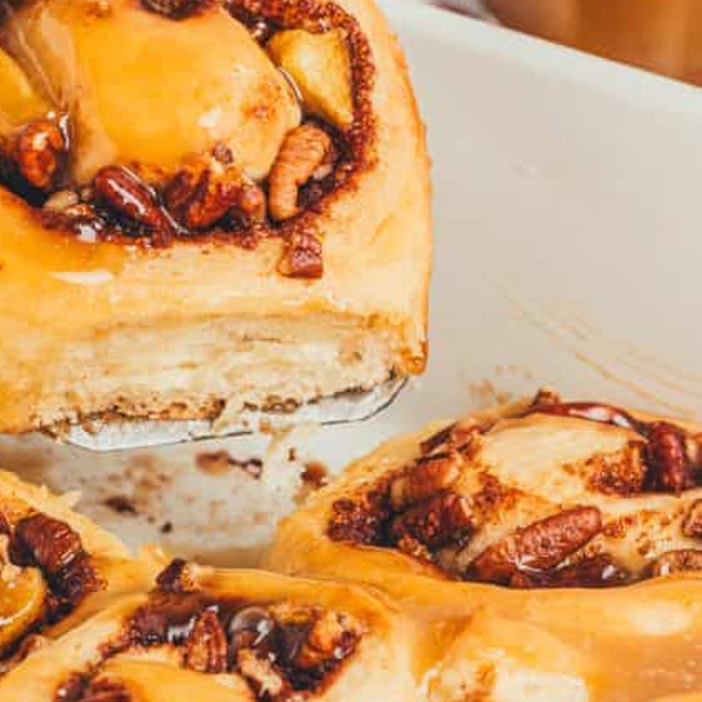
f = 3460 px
What's the as-the-crow-flies distance from the glazed cinnamon roll at (109,130) to the pecan half at (536,546)?
[A] 4.2 cm
[B] 8.0 cm
B
